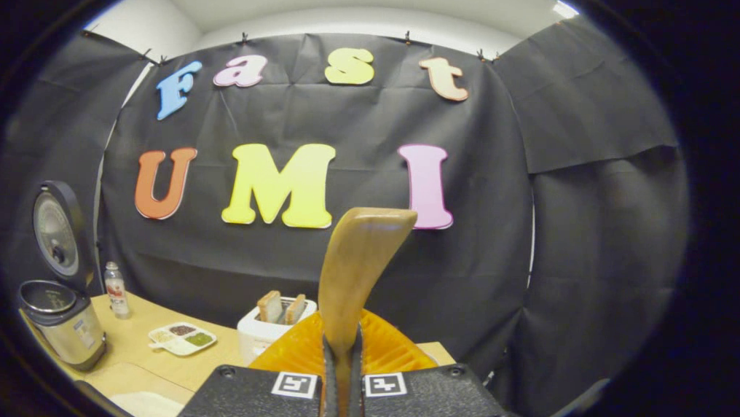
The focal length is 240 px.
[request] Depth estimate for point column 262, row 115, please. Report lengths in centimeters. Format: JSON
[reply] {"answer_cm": 73.2}
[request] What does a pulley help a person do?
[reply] It helps them lift or move a load by redirecting the pull of a rope or cable.
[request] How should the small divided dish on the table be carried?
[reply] Keep it level with a steady grip so the food in its compartments doesn't spill or mix.
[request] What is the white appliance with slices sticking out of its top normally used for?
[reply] It is normally used for toasting slices of bread.
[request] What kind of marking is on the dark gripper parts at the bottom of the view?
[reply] They have square black-and-white markers printed on them.
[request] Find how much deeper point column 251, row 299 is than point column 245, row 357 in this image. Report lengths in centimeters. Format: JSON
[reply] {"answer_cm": 33.4}
